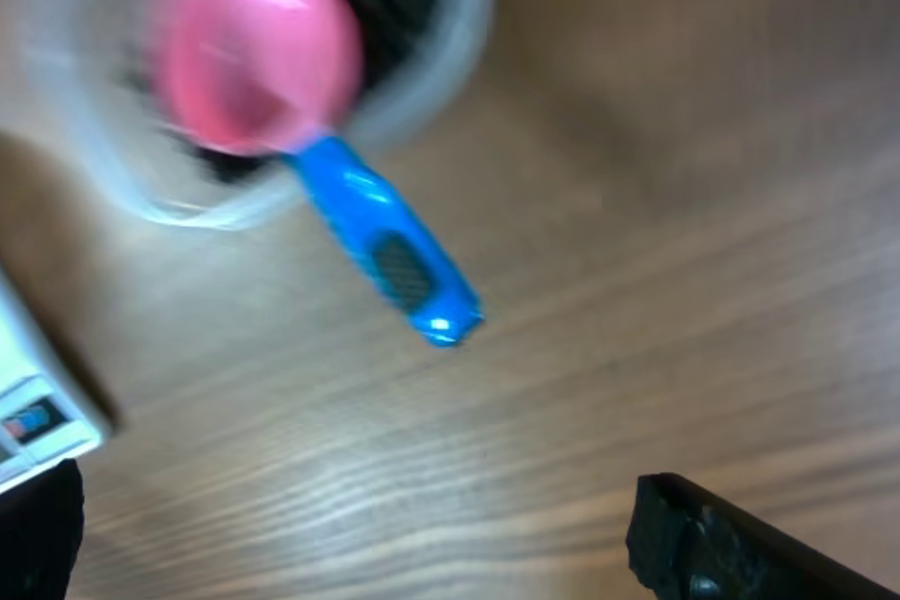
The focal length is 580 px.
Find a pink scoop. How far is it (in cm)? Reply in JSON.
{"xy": [257, 36], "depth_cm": 21.1}
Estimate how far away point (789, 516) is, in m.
0.27
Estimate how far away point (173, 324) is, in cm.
34.3
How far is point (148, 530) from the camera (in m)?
0.42
